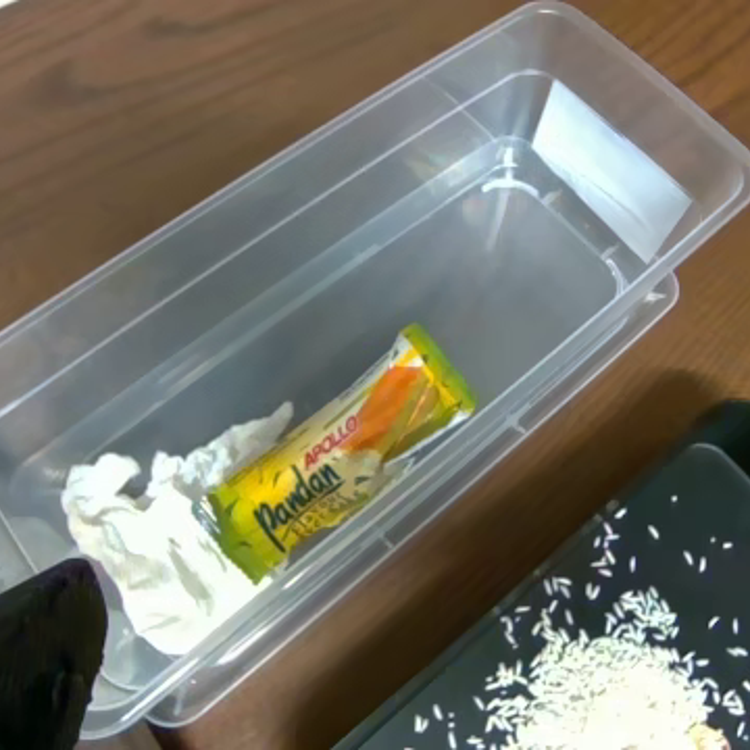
<question>Compared with the jaws, is the small yellow-green printed snack wrapper on the left or the right? Answer in a sentence.</question>
<answer>Relative to my fingers, the small yellow-green printed snack wrapper is on my left.</answer>
<question>How much more forward travel do the fingers need to be level with the small yellow-green printed snack wrapper? Answer in a sentence.</question>
<answer>The small yellow-green printed snack wrapper lies ahead of the gripper tips, along the gripper axis, by 18.4 cm.</answer>
